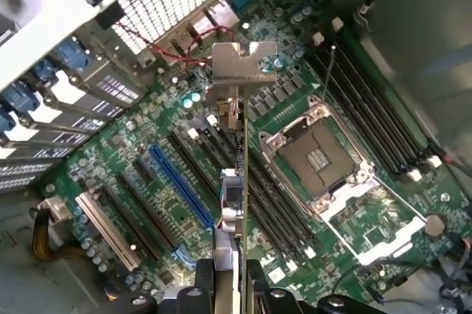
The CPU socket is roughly 7.7 centimeters across.
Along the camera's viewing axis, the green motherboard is 30.9 centimeters out.
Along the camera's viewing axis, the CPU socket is 30.2 centimeters out.
